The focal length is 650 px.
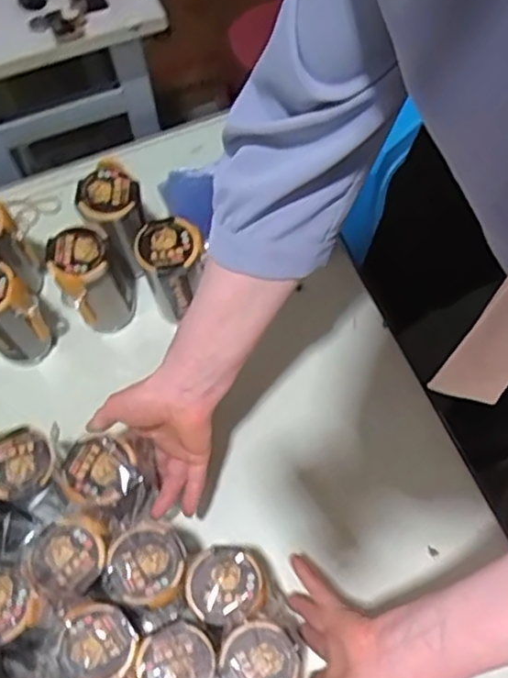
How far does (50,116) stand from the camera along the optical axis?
922mm

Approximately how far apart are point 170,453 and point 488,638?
33.8cm

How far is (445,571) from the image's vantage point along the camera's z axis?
67.2cm

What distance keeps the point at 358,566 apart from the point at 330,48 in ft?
1.675

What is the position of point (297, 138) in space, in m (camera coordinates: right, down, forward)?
(0.030, -0.133, 0.446)

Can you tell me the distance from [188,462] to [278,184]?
0.968 feet

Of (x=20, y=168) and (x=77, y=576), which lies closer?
(x=77, y=576)

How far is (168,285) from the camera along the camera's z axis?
71.9 cm

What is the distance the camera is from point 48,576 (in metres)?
0.564

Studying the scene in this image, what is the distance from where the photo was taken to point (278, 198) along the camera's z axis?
0.466 m

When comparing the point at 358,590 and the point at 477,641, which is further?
the point at 358,590

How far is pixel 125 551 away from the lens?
1.869 feet

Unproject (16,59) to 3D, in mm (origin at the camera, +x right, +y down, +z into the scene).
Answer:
(-272, -319, 796)

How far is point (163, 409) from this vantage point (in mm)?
584

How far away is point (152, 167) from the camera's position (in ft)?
2.960

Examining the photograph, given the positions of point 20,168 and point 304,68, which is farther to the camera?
point 20,168

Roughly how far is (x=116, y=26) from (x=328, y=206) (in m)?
0.482

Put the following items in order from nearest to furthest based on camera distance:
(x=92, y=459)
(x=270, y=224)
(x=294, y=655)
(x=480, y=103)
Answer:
(x=480, y=103)
(x=270, y=224)
(x=294, y=655)
(x=92, y=459)

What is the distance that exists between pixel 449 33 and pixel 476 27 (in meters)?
0.013

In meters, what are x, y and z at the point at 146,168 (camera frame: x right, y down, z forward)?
(-0.142, -0.225, 0.901)

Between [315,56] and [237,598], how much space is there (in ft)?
1.390

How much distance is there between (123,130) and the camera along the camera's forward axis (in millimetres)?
976

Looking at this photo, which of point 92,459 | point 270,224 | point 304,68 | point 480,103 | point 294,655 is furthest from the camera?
point 92,459
